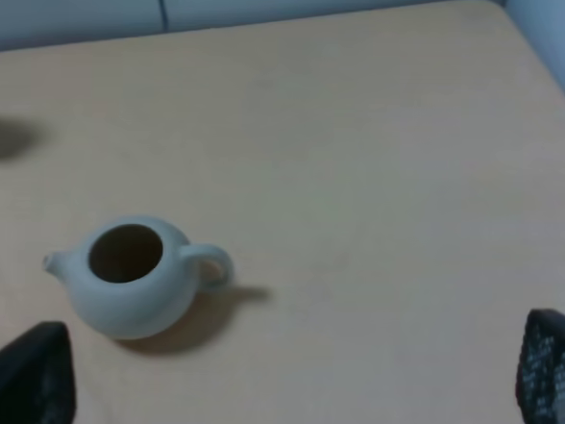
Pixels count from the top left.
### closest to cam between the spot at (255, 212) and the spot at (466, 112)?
the spot at (255, 212)

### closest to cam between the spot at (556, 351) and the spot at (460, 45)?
the spot at (556, 351)

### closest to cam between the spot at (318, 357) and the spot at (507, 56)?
the spot at (318, 357)

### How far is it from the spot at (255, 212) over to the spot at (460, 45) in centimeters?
roughly 31.2 cm

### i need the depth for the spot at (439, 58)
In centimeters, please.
roughly 61.6 cm

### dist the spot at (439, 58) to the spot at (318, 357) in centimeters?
roughly 36.3 cm

